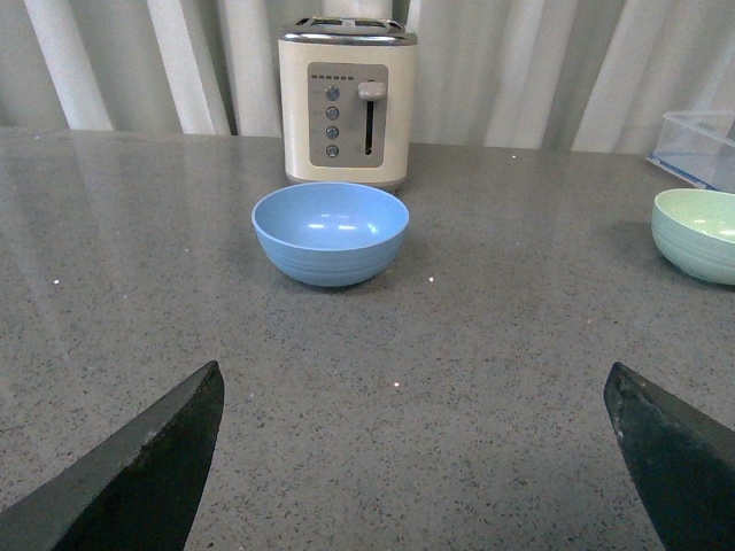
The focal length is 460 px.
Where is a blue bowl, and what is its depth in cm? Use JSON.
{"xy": [330, 234], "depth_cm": 46.1}
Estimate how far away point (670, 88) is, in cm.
72.9
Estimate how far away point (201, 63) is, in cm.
72.0
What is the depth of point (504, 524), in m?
0.23
